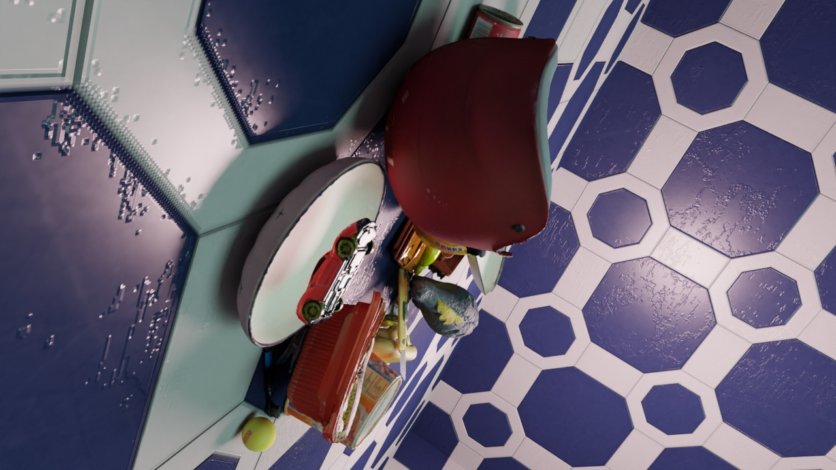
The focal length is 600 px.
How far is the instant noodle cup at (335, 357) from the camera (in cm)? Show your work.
Edges: (377, 291), (334, 443)
Real size ≈ 18.7 cm
Size in pixels = √((377 − 334)² + (443 − 291)²) = 158 px
Distance from the camera = focal length × real size ÷ size in pixels = 600 × 18.7 ÷ 158 = 71.0 cm
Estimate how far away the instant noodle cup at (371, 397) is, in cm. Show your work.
Edges: (374, 354), (318, 430)
Real size ≈ 13.5 cm
Size in pixels = √((374 − 318)² + (430 − 354)²) = 94 px
Distance from the camera = focal length × real size ÷ size in pixels = 600 × 13.5 ÷ 94 = 86.2 cm
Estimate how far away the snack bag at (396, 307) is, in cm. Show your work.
Edges: (396, 294), (396, 321)
Real size ≈ 4.9 cm
Size in pixels = 321 − 294 = 27 px
Distance from the camera = focal length × real size ÷ size in pixels = 600 × 4.9 ÷ 27 = 108.9 cm
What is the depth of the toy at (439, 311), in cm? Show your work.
Edges: (411, 301), (475, 301)
Real size ≈ 11.4 cm
Size in pixels = 475 − 411 = 64 px
Distance from the camera = focal length × real size ÷ size in pixels = 600 × 11.4 ÷ 64 = 106.9 cm
